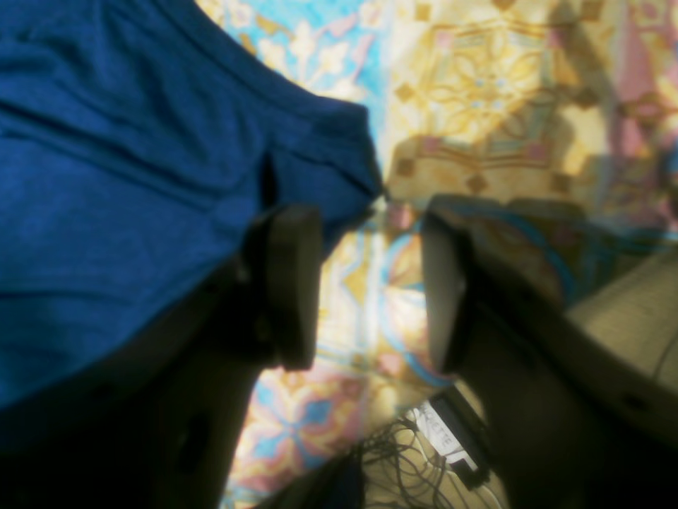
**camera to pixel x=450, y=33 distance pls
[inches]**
6.5 inches from the camera.

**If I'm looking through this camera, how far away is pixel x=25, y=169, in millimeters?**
Roughly 269 millimeters from the viewpoint.

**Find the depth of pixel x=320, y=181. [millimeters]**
It's 194 millimeters away.

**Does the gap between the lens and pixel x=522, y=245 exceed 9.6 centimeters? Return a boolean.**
true

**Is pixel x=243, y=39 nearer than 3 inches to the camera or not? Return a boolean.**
false

